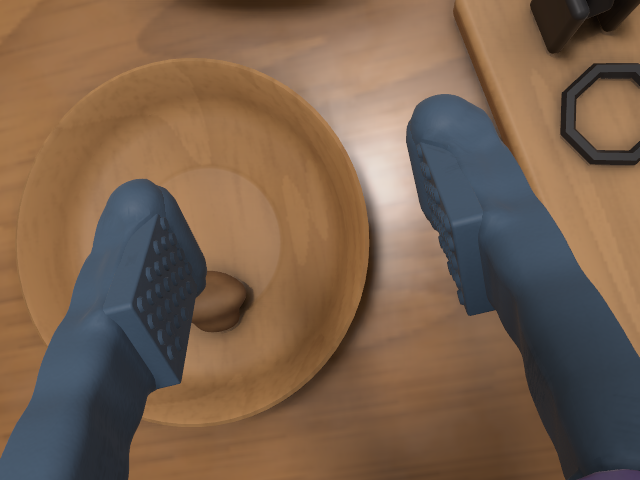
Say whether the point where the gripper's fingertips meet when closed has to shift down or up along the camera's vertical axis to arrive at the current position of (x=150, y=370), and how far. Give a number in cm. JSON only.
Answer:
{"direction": "down", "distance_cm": 3.3}

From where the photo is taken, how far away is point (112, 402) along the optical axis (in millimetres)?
99

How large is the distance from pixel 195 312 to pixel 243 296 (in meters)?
0.024

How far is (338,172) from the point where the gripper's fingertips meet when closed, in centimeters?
14.4

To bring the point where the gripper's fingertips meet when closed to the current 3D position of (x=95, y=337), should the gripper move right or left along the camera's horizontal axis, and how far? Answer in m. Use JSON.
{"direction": "left", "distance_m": 0.033}

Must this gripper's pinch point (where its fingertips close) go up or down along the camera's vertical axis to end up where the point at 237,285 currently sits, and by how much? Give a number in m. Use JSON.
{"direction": "down", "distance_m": 0.031}

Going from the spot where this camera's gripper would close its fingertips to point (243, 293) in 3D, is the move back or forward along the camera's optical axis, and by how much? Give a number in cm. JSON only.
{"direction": "forward", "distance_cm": 15.6}

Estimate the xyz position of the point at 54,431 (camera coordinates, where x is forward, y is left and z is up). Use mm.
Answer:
(86, 38, -27)

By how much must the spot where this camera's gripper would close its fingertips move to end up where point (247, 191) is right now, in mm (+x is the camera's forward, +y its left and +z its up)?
(174, 32, 16)

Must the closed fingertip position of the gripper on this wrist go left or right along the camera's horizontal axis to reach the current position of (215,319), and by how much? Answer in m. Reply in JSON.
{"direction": "left", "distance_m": 0.045}

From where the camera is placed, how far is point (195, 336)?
0.309 meters

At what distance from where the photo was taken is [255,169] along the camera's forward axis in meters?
0.307

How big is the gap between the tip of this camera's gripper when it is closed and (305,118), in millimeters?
148

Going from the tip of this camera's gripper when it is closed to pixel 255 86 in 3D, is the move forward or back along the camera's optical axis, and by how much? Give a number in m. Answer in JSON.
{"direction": "forward", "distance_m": 0.145}

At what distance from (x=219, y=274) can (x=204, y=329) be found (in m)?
0.028

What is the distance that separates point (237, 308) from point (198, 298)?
20 mm

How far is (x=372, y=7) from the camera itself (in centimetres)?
30.8

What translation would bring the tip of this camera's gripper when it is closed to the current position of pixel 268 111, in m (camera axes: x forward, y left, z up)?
(0.157, 0.020, 0.053)

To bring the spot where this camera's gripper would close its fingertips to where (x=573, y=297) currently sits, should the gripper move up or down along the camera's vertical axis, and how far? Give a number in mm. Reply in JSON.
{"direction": "down", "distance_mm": 17}

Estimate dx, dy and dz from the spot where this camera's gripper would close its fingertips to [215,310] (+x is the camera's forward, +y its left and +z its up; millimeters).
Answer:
(149, 44, -42)
